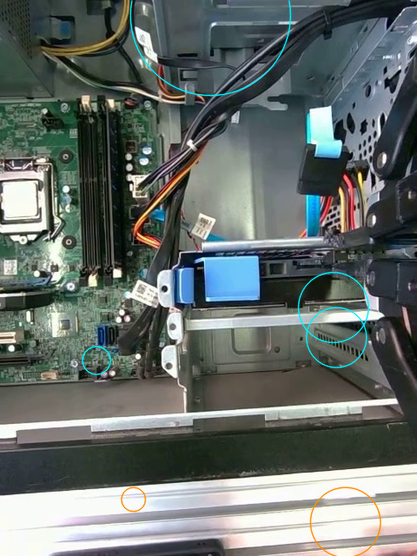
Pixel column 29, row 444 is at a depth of 144 mm.
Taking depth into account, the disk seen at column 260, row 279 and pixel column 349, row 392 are 116 mm apart.
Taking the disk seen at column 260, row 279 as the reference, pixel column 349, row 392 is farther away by 59 mm.
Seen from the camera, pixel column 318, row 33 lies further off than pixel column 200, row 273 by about 28 mm.
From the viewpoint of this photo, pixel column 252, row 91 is 210 mm away.
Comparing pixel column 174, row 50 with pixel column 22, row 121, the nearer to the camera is pixel column 174, row 50.
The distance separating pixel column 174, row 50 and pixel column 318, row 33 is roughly 101 mm.
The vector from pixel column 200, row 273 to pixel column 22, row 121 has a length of 247 mm.
